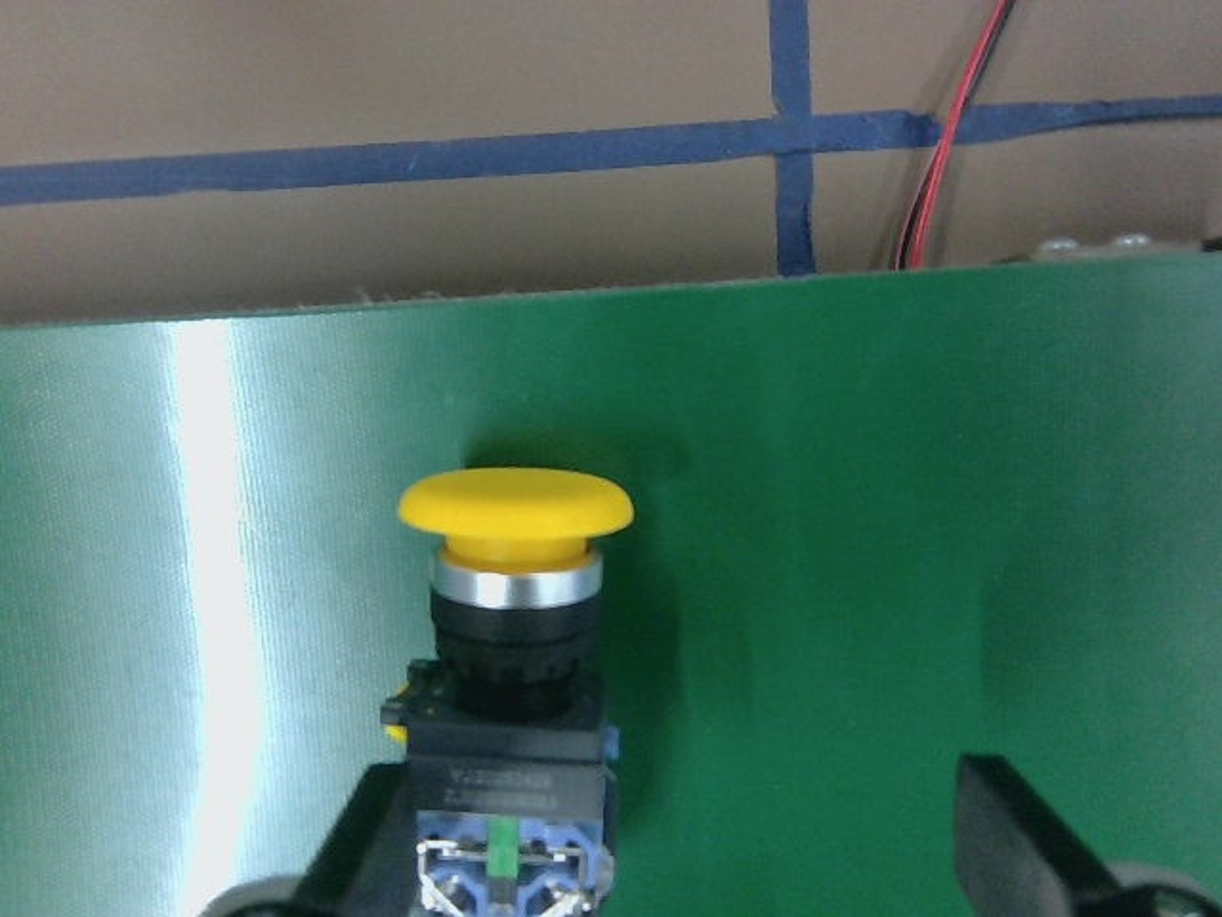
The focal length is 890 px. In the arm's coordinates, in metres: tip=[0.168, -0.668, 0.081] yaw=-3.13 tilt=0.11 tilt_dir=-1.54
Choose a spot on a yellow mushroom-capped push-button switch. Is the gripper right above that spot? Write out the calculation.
Yellow mushroom-capped push-button switch: at (512, 574)
Going straight down, the gripper lands at: (675, 749)
Gap right in the image ≈ -0.028 m
Gap up in the image ≈ 0.039 m
Image right, in the arm's axes = (cos(yaw), sin(yaw)) = (cos(-3.13), sin(-3.13)) = (-1.000, -0.012)
Image up, in the arm's axes = (-sin(yaw), cos(yaw)) = (0.012, -1.000)
Move = gap right × image right + gap up × image up = -0.028 × (-1.000, -0.012) + 0.039 × (0.012, -1.000) = (0.028, -0.039) m
Target = tip + move = (0.168, -0.668) + (0.028, -0.039) = (0.196, -0.707) m
Distance to move = √(0.028² + (-0.039)²) = 0.048 m
Lined up (within 0.02 m)? 0.048 ≥ 0.02, so no
